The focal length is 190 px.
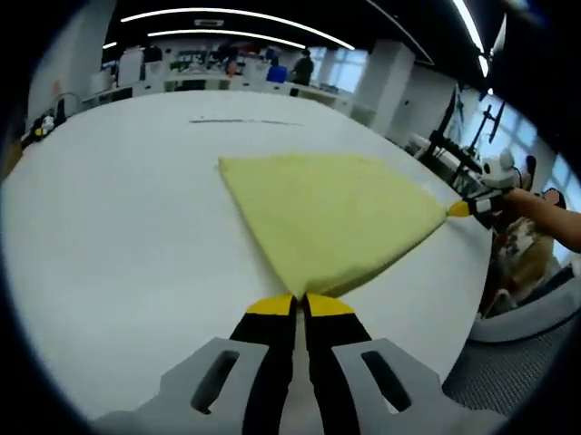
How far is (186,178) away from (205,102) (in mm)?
481

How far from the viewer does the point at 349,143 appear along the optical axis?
1.580 feet

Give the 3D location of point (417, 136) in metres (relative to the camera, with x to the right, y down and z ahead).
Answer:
(1.324, -0.870, 1.733)

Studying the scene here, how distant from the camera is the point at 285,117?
52.3 cm

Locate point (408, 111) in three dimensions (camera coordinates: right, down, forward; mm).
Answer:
(2580, -2414, 3543)

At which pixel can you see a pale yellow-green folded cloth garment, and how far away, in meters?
(328, 217), 0.206 meters

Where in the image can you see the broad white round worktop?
[119,227]

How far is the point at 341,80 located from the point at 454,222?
202.93 inches

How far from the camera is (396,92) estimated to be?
3177 mm

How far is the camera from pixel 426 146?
161.5cm

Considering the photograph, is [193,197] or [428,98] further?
[428,98]

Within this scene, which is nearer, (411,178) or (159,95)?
(411,178)

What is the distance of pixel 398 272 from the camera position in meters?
0.186

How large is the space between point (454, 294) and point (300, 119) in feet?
1.914

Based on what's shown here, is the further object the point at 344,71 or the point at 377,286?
the point at 344,71

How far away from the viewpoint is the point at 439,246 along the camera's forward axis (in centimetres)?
24.1

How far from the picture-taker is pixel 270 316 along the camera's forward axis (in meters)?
0.084

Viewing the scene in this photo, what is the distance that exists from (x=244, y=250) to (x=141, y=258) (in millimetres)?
95

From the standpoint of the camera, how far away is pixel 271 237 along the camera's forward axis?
167 millimetres
